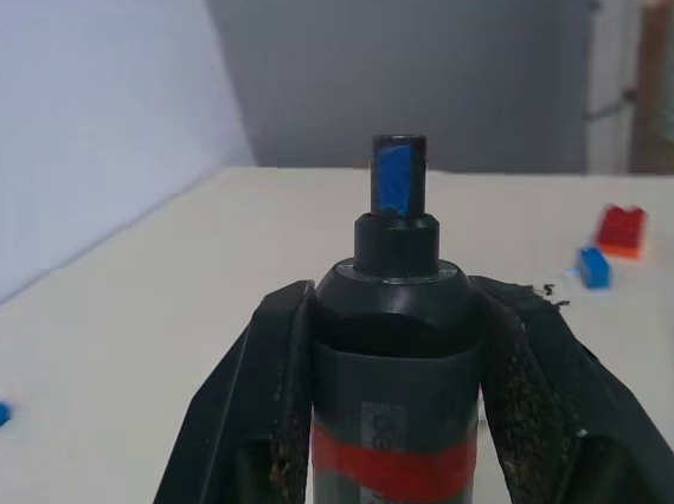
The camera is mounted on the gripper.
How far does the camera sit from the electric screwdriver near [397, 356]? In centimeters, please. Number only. 8.0
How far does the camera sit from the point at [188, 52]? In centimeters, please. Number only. 81.8
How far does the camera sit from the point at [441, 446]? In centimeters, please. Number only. 8.3
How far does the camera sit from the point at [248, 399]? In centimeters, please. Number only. 6.5
